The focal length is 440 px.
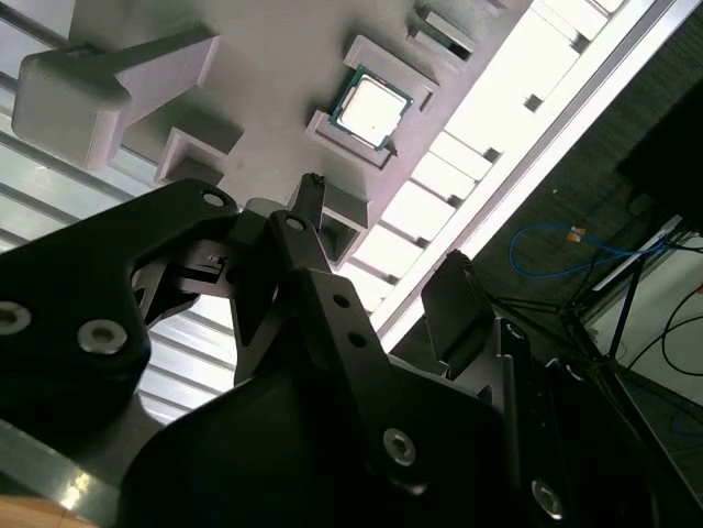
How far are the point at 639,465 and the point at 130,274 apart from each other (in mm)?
107

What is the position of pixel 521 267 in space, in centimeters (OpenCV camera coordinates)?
(53.7, 2.0, 136.4)

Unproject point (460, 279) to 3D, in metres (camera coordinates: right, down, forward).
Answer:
(0.036, 0.006, 0.143)

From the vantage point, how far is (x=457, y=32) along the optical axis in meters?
0.225

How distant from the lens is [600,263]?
4.364ft

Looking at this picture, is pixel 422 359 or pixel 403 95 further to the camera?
pixel 422 359

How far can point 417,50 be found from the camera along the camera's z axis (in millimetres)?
249

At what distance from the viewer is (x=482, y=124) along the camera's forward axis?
280mm

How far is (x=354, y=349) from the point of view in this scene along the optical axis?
0.079m

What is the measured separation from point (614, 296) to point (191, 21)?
1.325 meters

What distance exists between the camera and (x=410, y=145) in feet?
0.918

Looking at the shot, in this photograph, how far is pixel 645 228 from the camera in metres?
1.272

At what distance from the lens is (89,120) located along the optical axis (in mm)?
136

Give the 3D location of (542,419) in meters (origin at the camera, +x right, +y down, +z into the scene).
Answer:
(0.038, 0.031, 0.085)

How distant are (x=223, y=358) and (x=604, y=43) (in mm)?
373

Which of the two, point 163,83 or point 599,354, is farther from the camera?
point 599,354

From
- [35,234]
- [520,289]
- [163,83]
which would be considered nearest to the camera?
[163,83]

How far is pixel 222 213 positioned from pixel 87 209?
0.886 ft

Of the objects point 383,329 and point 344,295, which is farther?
point 383,329

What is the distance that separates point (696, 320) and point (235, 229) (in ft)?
5.207

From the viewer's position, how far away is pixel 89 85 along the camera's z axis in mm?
133

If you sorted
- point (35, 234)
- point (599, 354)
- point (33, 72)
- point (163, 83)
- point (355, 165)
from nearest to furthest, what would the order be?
point (33, 72) < point (163, 83) < point (355, 165) < point (35, 234) < point (599, 354)

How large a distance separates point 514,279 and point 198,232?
1.410 m
